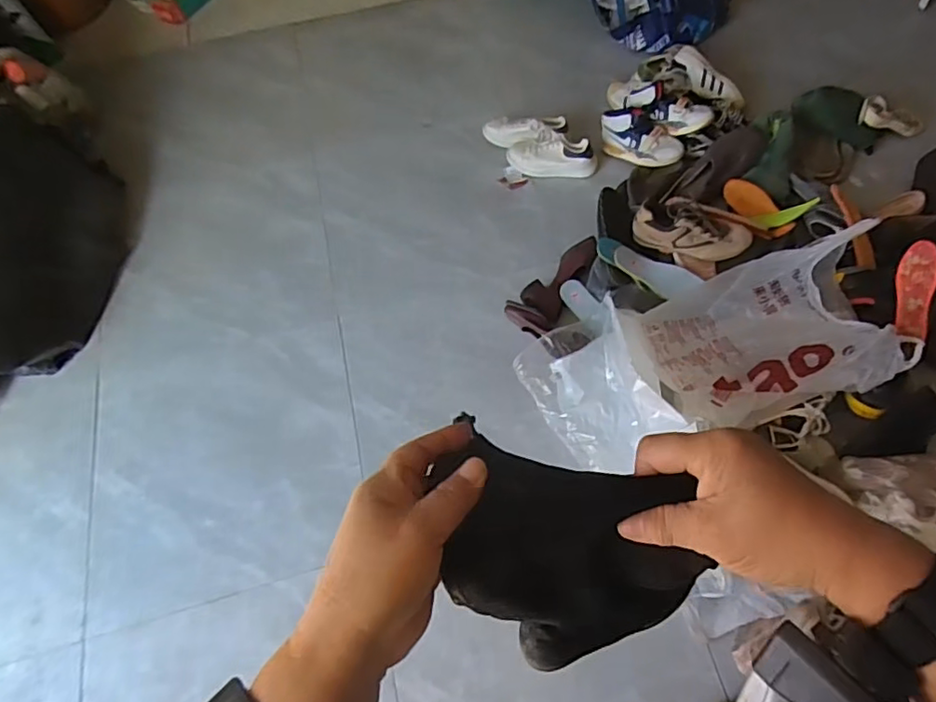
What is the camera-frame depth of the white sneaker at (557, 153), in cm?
165.9
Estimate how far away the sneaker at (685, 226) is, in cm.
143.1
